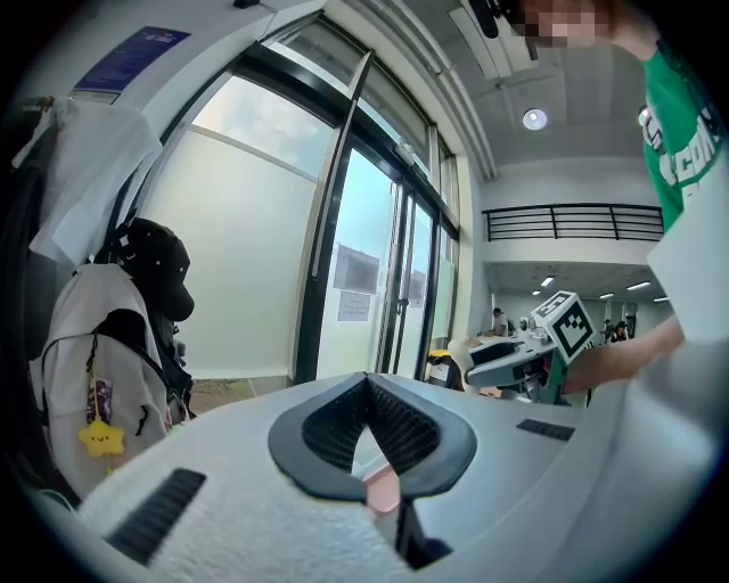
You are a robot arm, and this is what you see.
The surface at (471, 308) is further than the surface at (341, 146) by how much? 156.1 cm.
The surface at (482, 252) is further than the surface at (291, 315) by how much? 228.6 cm.
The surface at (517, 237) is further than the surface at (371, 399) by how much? 290.7 cm.
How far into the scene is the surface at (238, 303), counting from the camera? 74.9 cm.
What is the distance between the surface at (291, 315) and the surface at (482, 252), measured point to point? 385.6 cm.
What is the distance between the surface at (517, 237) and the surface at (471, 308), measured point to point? 225.3 cm.
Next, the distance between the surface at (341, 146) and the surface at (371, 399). 140.0 cm.
